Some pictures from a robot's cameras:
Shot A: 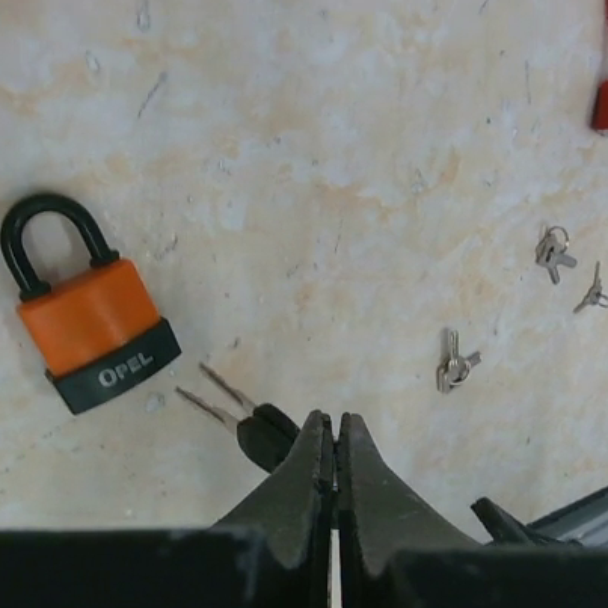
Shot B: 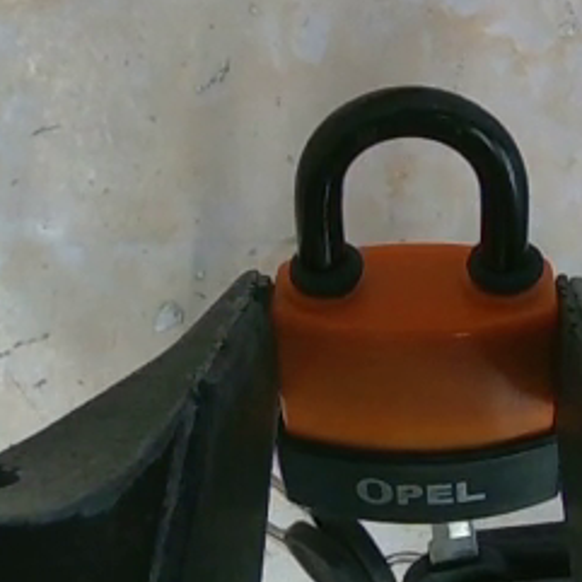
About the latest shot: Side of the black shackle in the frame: right.
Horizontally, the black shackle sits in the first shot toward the left.
